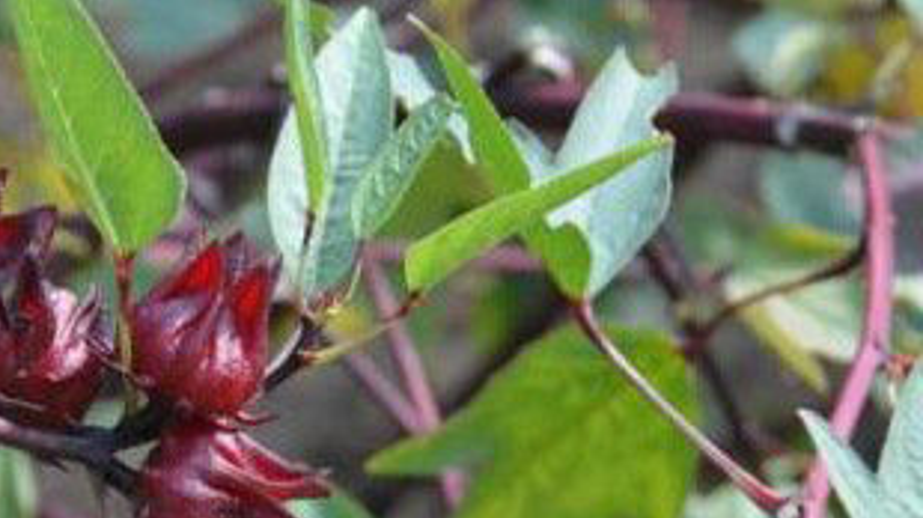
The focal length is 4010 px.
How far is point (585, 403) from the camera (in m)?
1.024
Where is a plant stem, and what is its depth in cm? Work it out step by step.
Location: (677, 415)
Edges: (576, 314), (775, 510)
Apparent size = √((775 − 576)² + (510 − 314)²) = 279 px
Physical size ≈ 6.1 cm
Distance from the camera = focal length × physical size / apparent size = 4010 × 6.1 / 279 = 87.7 cm
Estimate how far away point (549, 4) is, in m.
1.556
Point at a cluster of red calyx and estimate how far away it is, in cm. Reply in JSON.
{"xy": [66, 358], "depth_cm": 80.6}
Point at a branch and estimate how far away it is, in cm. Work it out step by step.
Location: (549, 114)
Edges: (162, 120), (888, 126)
Apparent size = √((888 − 162)² + (126 − 120)²) = 726 px
Physical size ≈ 20.7 cm
Distance from the camera = focal length × physical size / apparent size = 4010 × 20.7 / 726 = 114.3 cm
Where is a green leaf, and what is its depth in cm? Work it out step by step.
Location: (561, 448)
Edges: (373, 471), (695, 400)
Apparent size = √((695 − 373)² + (471 − 400)²) = 330 px
Physical size ≈ 8.5 cm
Distance from the camera = focal length × physical size / apparent size = 4010 × 8.5 / 330 = 103.3 cm
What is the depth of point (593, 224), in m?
0.908
